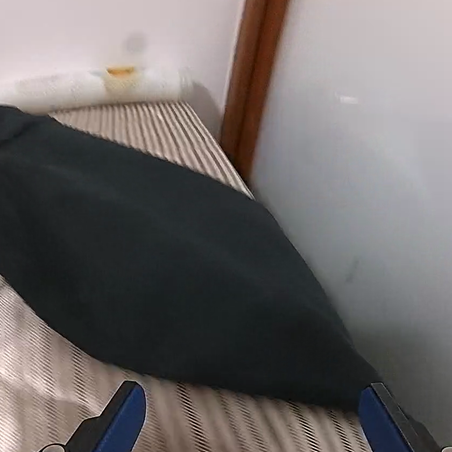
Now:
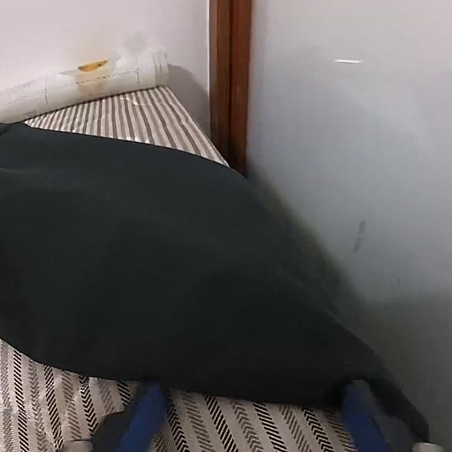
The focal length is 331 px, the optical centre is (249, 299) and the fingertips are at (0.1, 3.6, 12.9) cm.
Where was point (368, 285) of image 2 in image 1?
[357, 313]
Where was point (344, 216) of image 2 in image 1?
[340, 249]
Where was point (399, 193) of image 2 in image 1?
[393, 235]
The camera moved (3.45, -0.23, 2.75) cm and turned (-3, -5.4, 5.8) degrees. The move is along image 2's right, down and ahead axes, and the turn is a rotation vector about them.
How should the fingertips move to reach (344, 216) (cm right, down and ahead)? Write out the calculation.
In image 1: (340, 249)
Lens distortion: small
Corrected for the turn = (340, 249) rotated by (3, 5.4, -5.8) degrees = (369, 218)
Disparity in x = 369 - 344 = 25 px
Pixels from centre = 369 - 249 = 120 px
Depth = (focal length · move right - pixels from centre · move ahead) / disparity = (331 · 3.45 - 120 · 2.75) / 25 = (1141.95 - 330) / 25 = 811.95 / 25 = 32.5 cm
Right of the camera ≈ 9.8 cm
Down from the camera ≈ -8.5 cm
Offset = (right, down, depth) - fingertips = (9.8, -8.5, 32.5) - (0.1, 3.6, 12.9) = (9.7, -12.1, 19.6) cm
Between the fingers? no
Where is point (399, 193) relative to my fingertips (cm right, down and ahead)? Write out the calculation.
In image 1: (393, 235)
Lens distortion: too large to triangulate
Estimated depth ≈ 25.4 cm
Right of the camera ≈ 13.0 cm
Down from the camera ≈ -9.1 cm
Offset = (right, down, depth) - fingertips = (13.0, -9.1, 25.4) - (0.1, 3.6, 12.9) = (12.9, -12.7, 12.5) cm
Between the fingers? no
